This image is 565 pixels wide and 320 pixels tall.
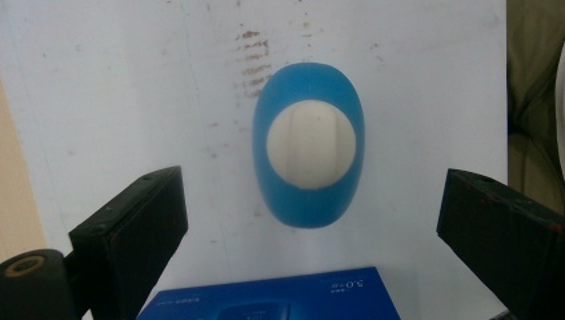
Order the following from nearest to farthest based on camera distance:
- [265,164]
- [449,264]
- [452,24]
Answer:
[265,164] < [452,24] < [449,264]

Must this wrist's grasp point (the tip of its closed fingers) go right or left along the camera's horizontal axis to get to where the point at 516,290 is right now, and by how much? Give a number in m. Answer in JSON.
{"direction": "right", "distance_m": 0.046}

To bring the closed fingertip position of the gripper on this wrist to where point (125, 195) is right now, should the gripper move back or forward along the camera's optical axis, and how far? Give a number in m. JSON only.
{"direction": "back", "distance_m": 0.037}

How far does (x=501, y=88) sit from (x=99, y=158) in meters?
0.425

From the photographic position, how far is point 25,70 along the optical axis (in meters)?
0.304

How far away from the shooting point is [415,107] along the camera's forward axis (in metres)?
0.294

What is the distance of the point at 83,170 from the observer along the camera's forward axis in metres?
0.316

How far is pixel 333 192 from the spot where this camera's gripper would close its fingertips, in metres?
0.019

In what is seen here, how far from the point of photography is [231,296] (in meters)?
0.302

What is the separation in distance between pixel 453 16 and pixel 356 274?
0.279 metres

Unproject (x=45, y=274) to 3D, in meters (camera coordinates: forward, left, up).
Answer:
(0.056, 0.046, -0.022)

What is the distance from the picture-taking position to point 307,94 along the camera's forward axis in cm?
11.8

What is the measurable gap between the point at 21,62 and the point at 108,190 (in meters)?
0.160

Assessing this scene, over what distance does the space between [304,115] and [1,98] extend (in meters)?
0.376

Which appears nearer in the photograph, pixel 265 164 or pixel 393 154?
pixel 265 164

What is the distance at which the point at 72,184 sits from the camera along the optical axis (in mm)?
320

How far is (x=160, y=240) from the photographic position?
0.080m

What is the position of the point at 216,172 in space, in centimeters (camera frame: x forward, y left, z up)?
(30.9, 7.1, -1.3)

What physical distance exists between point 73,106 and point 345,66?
28.9 cm

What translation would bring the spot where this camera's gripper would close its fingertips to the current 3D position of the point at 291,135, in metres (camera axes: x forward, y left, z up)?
(-0.007, 0.007, 0.017)

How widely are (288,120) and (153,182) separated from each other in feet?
0.164

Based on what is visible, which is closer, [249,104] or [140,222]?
[140,222]

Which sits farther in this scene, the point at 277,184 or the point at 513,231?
the point at 277,184

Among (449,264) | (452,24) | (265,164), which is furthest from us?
(449,264)

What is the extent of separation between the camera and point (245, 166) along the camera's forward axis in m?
0.306

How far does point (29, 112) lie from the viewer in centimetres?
31.1

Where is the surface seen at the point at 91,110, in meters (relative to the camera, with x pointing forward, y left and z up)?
(0.306, 0.204, 0.054)
